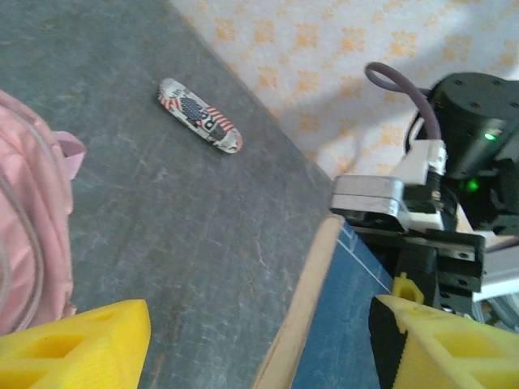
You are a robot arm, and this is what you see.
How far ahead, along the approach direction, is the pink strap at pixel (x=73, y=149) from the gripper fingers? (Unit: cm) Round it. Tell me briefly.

About 27 centimeters, forward only.

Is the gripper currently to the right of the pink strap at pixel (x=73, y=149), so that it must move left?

Yes

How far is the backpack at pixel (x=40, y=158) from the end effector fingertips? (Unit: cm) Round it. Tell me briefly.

Estimated at 25 centimeters.

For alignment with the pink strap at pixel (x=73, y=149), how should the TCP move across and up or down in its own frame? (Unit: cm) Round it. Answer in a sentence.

It's 21 centimeters to the left and 4 centimeters down in the gripper's frame.

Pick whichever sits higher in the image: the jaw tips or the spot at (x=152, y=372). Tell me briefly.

In the image, the jaw tips appear higher than the spot at (x=152, y=372).

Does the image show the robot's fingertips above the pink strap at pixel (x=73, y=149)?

No.

